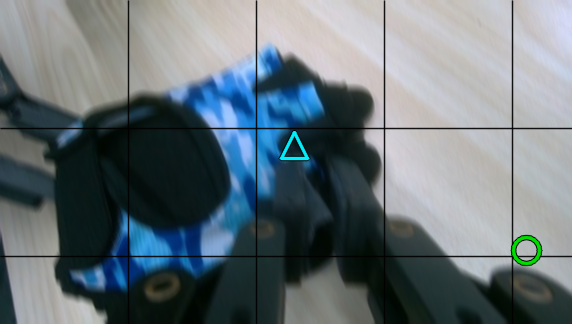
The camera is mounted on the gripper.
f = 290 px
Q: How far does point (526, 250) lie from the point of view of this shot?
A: 9.3 cm
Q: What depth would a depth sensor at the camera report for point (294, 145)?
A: 9.4 cm
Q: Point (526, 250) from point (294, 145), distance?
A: 8.1 cm
